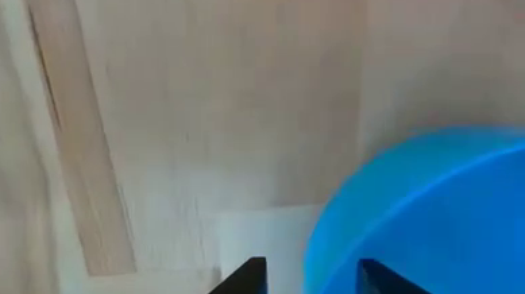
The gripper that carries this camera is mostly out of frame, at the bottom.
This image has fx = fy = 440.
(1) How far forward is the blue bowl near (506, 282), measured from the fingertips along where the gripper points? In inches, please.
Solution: Roughly 2.0in.
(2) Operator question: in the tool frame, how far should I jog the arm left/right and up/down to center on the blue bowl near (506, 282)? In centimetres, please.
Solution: Move the gripper 7.6cm right and 2.9cm down.
